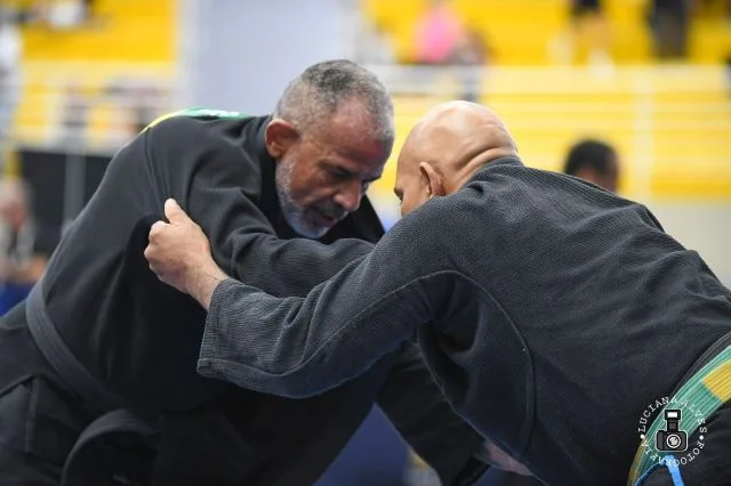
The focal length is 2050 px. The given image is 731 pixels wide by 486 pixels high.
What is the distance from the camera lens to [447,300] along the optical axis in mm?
3576

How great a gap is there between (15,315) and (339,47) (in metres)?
14.8

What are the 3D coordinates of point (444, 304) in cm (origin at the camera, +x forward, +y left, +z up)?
(359, -14, -11)

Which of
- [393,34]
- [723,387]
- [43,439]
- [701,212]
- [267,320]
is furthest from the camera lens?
[393,34]

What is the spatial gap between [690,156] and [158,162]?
11401mm

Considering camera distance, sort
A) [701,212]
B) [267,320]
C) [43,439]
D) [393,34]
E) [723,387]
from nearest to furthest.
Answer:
[723,387], [267,320], [43,439], [701,212], [393,34]

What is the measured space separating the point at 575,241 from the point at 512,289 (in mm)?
147

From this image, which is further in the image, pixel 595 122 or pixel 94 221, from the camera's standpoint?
pixel 595 122

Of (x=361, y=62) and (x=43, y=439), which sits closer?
(x=43, y=439)

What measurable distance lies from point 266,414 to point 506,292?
1328 mm

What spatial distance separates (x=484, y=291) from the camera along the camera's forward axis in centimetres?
348

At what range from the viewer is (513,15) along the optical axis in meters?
18.8

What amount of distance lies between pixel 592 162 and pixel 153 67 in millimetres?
11789

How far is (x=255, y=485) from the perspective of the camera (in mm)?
4776

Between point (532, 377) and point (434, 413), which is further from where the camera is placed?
point (434, 413)

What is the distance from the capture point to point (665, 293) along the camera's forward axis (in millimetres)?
3450

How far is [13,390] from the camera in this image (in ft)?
15.6

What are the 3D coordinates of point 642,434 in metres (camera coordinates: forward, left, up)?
(3.33, -0.45, -0.31)

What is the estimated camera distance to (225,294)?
3.89 m

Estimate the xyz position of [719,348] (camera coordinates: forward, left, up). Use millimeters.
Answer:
(3289, -568, -170)

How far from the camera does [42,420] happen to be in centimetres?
468

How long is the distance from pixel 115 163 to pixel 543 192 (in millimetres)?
1502

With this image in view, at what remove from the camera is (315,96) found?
472 cm
